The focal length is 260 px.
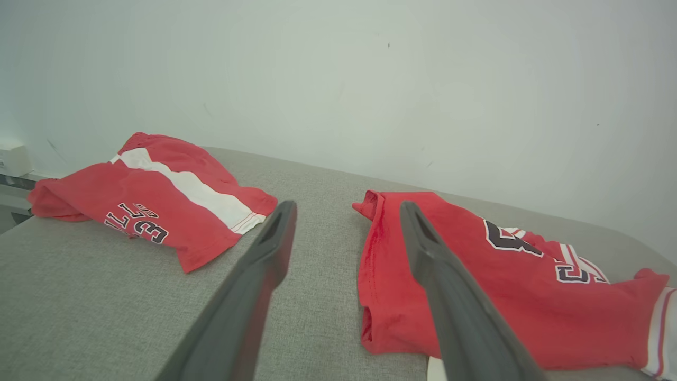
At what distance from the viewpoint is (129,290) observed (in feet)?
0.67

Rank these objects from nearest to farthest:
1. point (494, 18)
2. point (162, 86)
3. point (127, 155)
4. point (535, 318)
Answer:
point (535, 318) → point (127, 155) → point (494, 18) → point (162, 86)

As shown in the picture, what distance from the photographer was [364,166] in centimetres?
68.4

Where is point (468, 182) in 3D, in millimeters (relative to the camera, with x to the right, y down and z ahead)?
(355, -52, 699)

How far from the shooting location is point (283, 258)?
85mm

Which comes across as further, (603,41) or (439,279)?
(603,41)

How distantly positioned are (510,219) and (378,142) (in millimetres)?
344

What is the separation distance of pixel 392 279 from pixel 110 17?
0.81 metres

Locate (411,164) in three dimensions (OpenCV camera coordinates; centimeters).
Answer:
(19.3, -10.0, 67.9)

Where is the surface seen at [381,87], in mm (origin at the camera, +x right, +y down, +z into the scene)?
(99, -269, 594)

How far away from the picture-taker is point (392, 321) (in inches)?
7.81

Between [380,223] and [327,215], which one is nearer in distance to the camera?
[380,223]

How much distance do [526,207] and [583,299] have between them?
22.46 inches

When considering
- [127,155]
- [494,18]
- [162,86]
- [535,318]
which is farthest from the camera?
[162,86]

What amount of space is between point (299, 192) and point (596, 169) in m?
0.82

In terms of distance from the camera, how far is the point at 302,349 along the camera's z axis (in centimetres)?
19.4

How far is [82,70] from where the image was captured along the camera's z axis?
1.918 ft

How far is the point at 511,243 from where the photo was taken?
279 mm

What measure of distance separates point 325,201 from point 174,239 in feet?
0.64

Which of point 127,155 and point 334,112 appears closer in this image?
point 127,155

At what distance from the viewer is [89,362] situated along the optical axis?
161 mm

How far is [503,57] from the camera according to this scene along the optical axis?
55.8 cm

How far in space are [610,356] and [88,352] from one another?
42.9 centimetres
